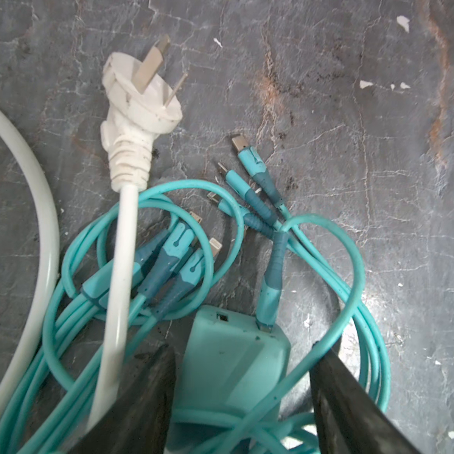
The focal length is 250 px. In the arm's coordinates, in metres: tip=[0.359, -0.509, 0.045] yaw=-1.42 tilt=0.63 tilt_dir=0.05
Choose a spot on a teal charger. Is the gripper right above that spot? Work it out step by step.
Teal charger: pixel (233, 369)
Where the gripper would land: (240, 361)
Gap right in the picture ≈ -0.003 m
Gap up in the picture ≈ -0.003 m
Picture right, in the arm's axes = (cos(yaw), sin(yaw)) = (cos(-1.42), sin(-1.42)) = (0.150, -0.989)
Picture up, in the arm's axes = (-sin(yaw), cos(yaw)) = (0.989, 0.150)
Move = gap right × picture right + gap up × picture up = -0.003 × (0.150, -0.989) + (-0.003) × (0.989, 0.150) = (-0.003, 0.003) m
Target = tip + move = (0.359, -0.509) + (-0.003, 0.003) = (0.356, -0.506) m
Length of the move = √((-0.003)² + 0.003²) = 0.004 m
Lined up (within 0.02 m)? 0.004 < 0.02, so yes
